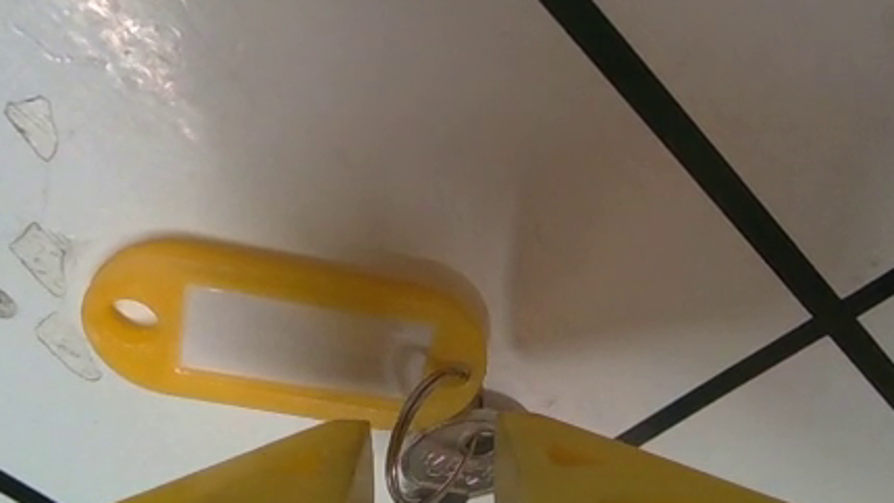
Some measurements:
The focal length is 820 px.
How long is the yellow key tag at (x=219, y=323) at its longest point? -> 49 mm
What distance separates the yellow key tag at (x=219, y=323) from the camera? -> 100 mm
